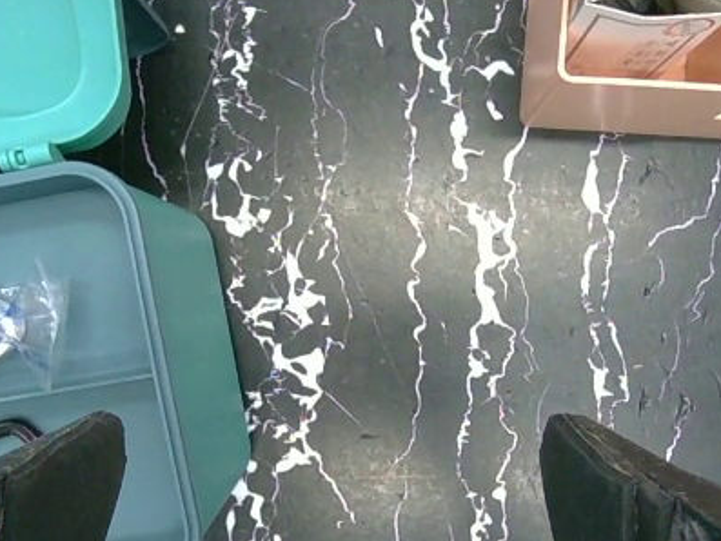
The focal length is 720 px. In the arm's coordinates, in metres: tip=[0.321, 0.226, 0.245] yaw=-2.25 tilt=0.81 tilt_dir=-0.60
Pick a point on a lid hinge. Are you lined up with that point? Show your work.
Lid hinge: at (35, 157)
Where the gripper would land if lowered vertically: (381, 346)
Gap right in the picture ≈ -0.114 m
Gap up in the picture ≈ 0.075 m
Picture right, in the arm's axes = (cos(yaw), sin(yaw)) = (cos(-2.25), sin(-2.25)) = (-0.628, -0.778)
Picture up, in the arm's axes = (-sin(yaw), cos(yaw)) = (0.778, -0.628)
Move = gap right × picture right + gap up × picture up = -0.114 × (-0.628, -0.778) + 0.075 × (0.778, -0.628) = (0.130, 0.042) m
Goal = tip + move = (0.321, 0.226) + (0.130, 0.042) = (0.451, 0.268) m
Distance to move = √(0.130² + 0.042²) = 0.137 m
Lined up (within 0.02 m)? 0.137 ≥ 0.02, so no
